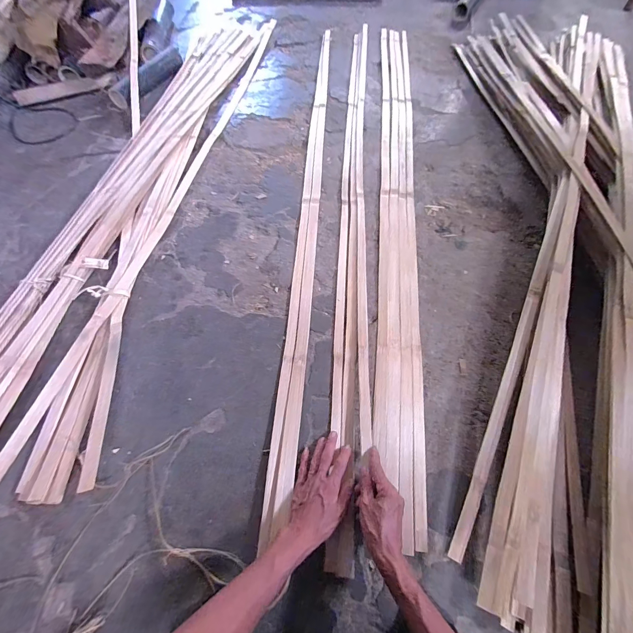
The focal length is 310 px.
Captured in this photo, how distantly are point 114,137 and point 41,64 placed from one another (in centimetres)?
44.5

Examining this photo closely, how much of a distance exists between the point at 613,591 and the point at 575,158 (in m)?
0.901

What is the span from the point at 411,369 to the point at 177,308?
0.552 m

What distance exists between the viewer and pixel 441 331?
2.250 ft

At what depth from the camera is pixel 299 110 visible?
1.137 metres

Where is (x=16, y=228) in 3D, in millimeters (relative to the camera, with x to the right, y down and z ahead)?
(-834, -245, 859)

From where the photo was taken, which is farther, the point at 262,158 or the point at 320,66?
the point at 320,66

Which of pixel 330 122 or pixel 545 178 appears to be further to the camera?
pixel 330 122

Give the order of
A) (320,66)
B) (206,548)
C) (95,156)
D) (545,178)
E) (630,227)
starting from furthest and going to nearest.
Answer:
1. (320,66)
2. (95,156)
3. (545,178)
4. (630,227)
5. (206,548)

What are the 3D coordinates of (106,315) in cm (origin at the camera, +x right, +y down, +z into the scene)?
(-47.2, -0.1, 69.6)

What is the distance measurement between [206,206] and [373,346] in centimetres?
63.3

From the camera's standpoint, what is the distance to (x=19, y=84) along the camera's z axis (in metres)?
1.131

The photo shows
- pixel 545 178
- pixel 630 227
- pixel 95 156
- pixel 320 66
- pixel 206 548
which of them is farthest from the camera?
pixel 320 66

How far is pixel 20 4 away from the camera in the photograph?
3.275 feet

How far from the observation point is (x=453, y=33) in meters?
1.404

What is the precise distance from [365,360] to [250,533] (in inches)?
14.37

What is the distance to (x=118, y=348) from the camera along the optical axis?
653 millimetres

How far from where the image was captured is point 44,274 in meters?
0.752

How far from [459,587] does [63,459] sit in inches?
27.53

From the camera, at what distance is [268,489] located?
1.762ft

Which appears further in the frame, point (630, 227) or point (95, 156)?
point (95, 156)

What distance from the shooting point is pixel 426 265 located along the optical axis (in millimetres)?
776

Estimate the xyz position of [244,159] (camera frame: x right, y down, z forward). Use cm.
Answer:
(-23.5, -51.5, 101.2)
